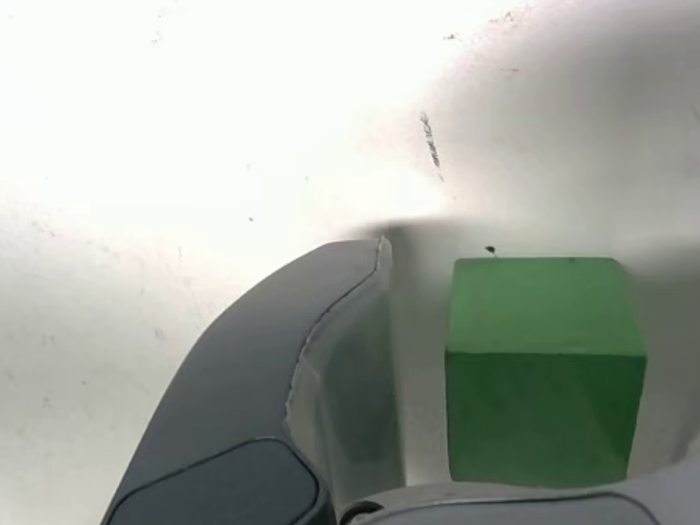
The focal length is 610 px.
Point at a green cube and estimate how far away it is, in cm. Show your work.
Location: (544, 370)
Endpoints: (444, 369), (644, 374)
Size in pixels = sqrt((644 - 444)^2 + (374 - 369)^2) = 200 px
Real size: about 3.9 cm
Depth = focal length * real size / size in pixels = 610 * 3.9 / 200 = 11.9 cm
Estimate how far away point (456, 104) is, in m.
0.13
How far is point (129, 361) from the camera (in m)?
0.19
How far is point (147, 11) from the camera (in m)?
0.13
